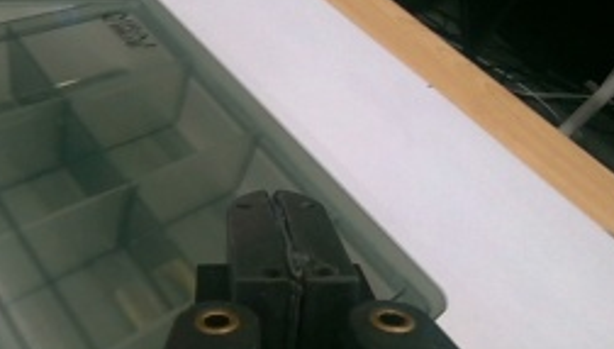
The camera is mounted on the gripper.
A straight line from the surface at (218, 172) to the surface at (147, 42) would be 7.5 cm long.
Subtracting the depth of the surface at (110, 269) from that of the surface at (332, 54) gives 15.9 cm.
From the lens, the surface at (559, 225) is about 32.3 cm away.
Of the two, the surface at (218, 172) and the surface at (3, 338), the one nearest the camera is the surface at (3, 338).
The distance of the surface at (559, 225) from the surface at (3, 338) is about 29.5 cm.
The distance from the camera to the surface at (147, 42) is 24.3 cm.
